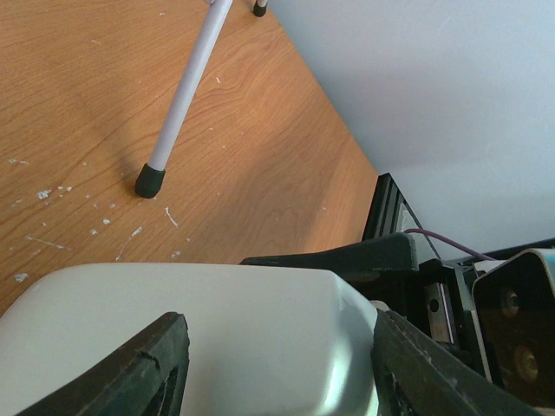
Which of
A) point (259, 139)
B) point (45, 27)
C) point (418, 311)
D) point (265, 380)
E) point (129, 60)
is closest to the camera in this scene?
point (265, 380)

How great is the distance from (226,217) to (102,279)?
189 millimetres

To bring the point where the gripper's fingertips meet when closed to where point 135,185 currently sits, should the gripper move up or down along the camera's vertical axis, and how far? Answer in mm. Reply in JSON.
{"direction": "up", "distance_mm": 53}

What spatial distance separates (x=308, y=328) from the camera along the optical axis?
91 mm

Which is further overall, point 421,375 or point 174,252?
point 174,252

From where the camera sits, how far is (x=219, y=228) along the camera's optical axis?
33.2 centimetres

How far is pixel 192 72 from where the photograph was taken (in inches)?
9.58

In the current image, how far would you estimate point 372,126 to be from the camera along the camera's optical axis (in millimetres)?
665

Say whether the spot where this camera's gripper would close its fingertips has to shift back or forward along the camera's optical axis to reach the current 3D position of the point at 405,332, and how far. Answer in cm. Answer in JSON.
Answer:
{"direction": "back", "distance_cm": 1.8}

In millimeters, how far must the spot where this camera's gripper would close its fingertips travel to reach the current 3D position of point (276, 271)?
21

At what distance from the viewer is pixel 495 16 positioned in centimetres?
50.2

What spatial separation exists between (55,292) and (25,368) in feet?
0.133

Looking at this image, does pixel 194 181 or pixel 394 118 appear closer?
pixel 194 181

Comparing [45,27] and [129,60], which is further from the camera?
[129,60]

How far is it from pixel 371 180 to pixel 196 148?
403 millimetres

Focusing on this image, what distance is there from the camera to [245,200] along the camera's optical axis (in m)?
0.372

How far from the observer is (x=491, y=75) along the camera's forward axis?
1.796 feet

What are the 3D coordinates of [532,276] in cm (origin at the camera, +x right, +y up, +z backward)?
(7.8, -2.0, -10.2)

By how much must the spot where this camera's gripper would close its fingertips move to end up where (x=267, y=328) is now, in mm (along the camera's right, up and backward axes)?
(-3, 1, -2)

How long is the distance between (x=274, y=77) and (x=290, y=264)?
1.365 ft

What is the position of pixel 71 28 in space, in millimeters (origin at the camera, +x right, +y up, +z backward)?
(-170, 151, -280)

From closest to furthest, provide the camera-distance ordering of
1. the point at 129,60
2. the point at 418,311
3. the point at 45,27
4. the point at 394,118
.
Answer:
the point at 418,311
the point at 45,27
the point at 129,60
the point at 394,118

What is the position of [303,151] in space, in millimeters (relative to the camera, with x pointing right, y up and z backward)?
(43, 84, -496)

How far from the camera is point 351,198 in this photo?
55.9cm

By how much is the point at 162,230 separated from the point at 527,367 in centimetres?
25.2

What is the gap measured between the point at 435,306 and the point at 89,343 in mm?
150

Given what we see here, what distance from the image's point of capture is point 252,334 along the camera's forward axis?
0.320 feet
